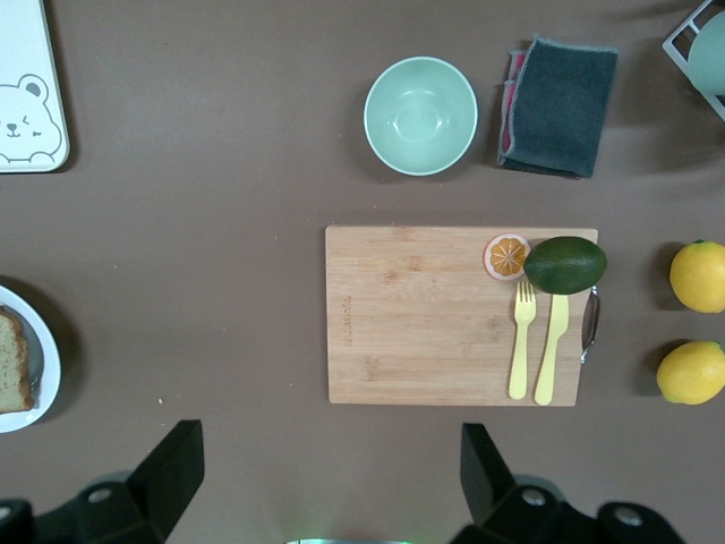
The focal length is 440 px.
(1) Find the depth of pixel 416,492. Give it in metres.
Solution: 0.635 metres
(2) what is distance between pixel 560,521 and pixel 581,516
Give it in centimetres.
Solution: 1.1 centimetres
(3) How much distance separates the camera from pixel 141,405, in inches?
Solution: 24.3 inches
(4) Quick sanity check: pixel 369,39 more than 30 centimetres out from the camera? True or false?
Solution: true
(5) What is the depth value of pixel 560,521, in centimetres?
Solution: 9.9 centimetres
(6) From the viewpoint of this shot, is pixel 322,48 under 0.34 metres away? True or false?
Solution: false
